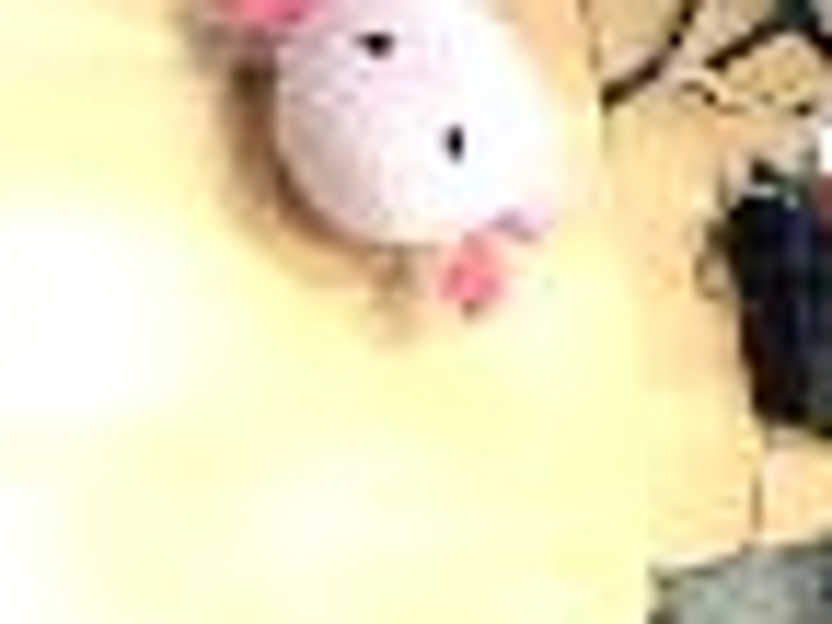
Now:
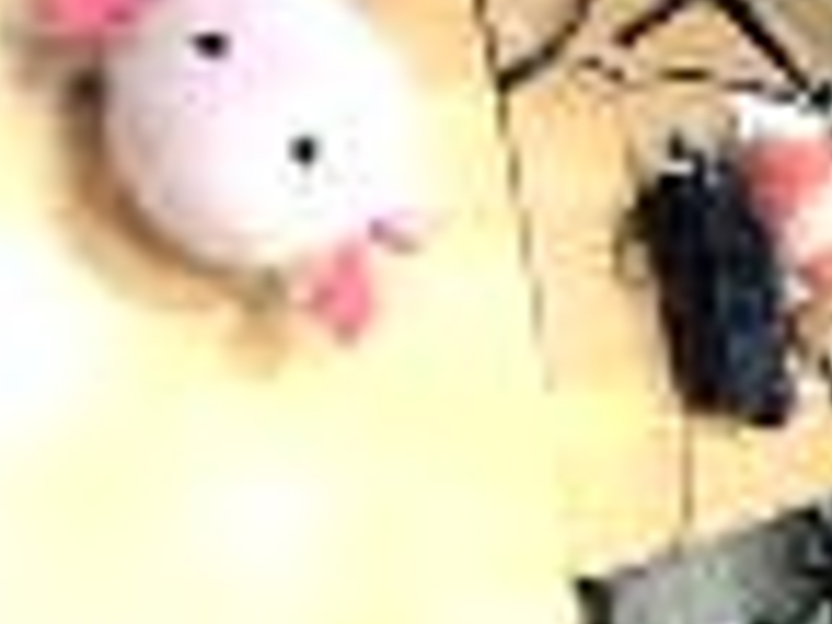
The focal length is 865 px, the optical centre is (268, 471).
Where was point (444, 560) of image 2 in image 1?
[539, 536]
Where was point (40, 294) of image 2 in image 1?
[188, 261]
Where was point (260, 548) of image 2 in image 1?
[373, 510]
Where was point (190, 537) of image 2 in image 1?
[312, 493]
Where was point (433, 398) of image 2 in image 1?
[533, 386]
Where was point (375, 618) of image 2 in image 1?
[471, 586]
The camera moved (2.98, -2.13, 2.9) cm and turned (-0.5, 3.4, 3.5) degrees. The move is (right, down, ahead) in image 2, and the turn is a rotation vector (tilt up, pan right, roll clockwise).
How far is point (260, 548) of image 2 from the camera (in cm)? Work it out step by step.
Same point in image 1: (373, 510)
Lens distortion: small
With the camera's turn undone = (373, 510) rotated by (0.5, -3.4, -3.5) degrees = (323, 497)
Disparity in x = 323 - 260 = 63 px
Pixels from centre = 323 - 268 = 55 px
Depth = (focal length · move right - pixels from centre · move ahead) / disparity = (865 · 2.98 - 55 · 2.9) / 63 = (2577.7 - 159.5) / 63 = 2418.2 / 63 = 38.4 cm
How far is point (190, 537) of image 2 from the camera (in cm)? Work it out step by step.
Same point in image 1: (312, 493)
Lens distortion: small
With the camera's turn undone = (312, 493) rotated by (0.5, -3.4, -3.5) degrees = (262, 484)
Disparity in x = 262 - 190 = 72 px
Pixels from centre = 262 - 268 = -6 px
Depth = (focal length · move right - pixels from centre · move ahead) / disparity = (865 · 2.98 - (-6) · 2.9) / 72 = (2577.7 - (-17.4)) / 72 = 2595.1 / 72 = 36.0 cm
